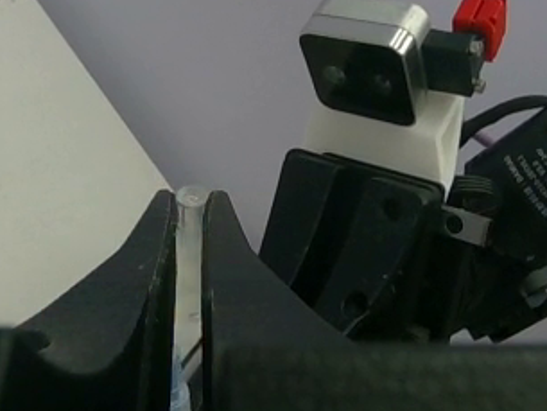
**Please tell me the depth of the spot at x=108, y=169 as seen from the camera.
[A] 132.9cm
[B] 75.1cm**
B

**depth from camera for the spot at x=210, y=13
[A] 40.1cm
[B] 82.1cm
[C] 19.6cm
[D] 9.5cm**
B

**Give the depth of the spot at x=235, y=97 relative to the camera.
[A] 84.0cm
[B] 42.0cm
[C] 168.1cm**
A

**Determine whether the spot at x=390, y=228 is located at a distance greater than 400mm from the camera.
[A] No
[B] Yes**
A

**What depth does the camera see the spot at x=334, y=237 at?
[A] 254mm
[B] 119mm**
A

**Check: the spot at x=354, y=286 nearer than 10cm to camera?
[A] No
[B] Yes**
A

